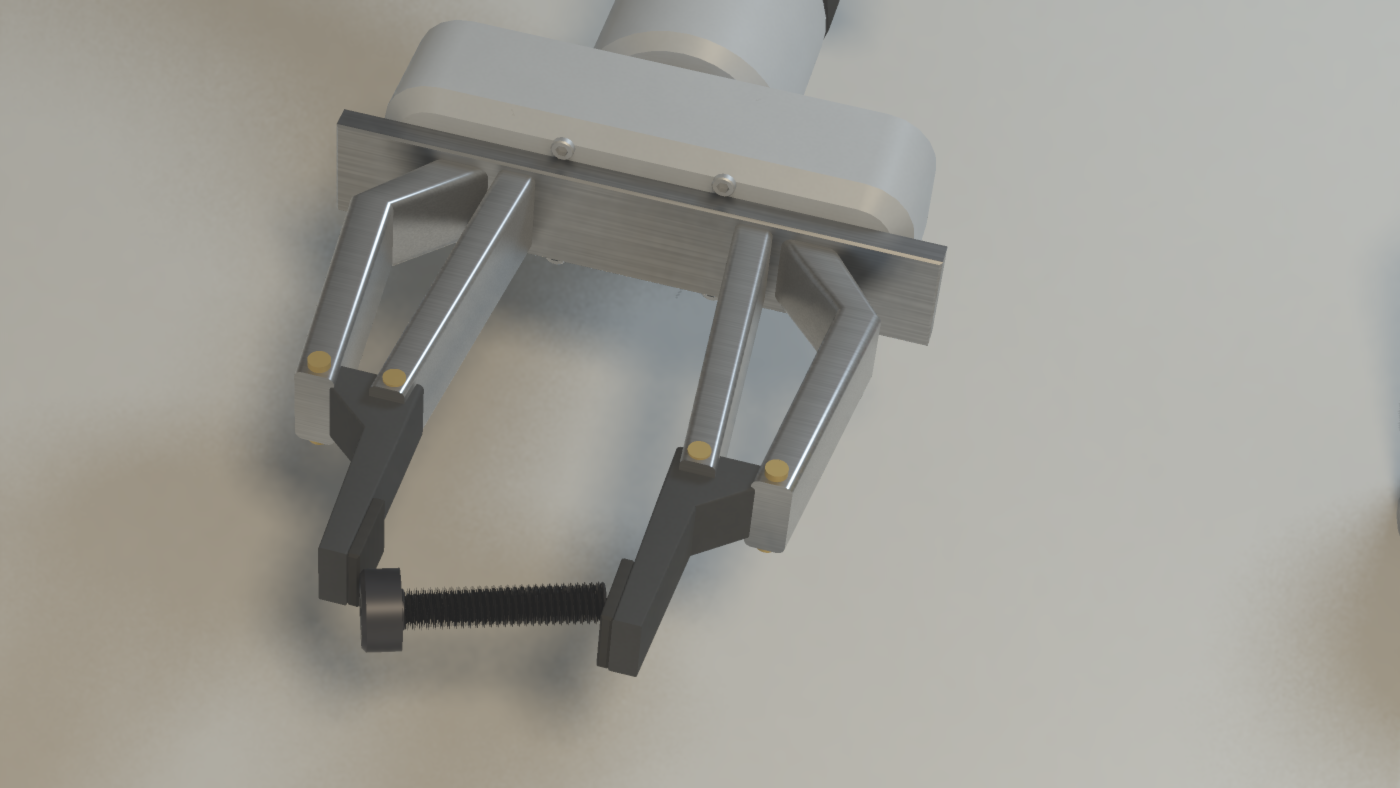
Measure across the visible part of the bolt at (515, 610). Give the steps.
Actual size ~ 4.4 cm
Opposite edges: (360, 610), (601, 610)
Size in the image = 601 - 360 = 241 px
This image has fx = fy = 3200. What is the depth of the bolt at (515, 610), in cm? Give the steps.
Depth = focal length * actual size / size in the image = 3200 * 4.4 / 241 = 58.4 cm
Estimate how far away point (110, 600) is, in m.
0.682
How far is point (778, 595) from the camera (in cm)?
71.1
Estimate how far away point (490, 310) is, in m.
0.649
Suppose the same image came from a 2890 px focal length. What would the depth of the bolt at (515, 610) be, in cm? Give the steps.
Depth = focal length * actual size / size in the image = 2890 * 4.4 / 241 = 52.8 cm
